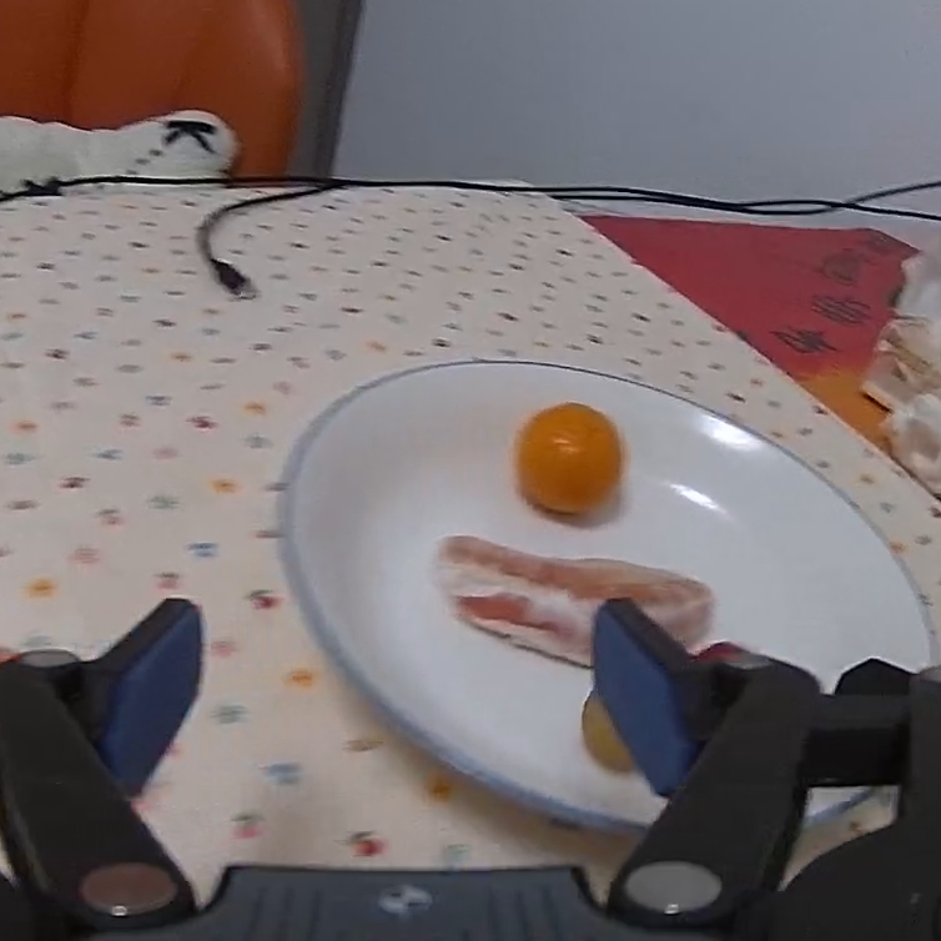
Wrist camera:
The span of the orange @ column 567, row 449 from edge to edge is 3.7 centimeters.
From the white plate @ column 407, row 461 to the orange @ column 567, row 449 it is 5.4 centimeters.
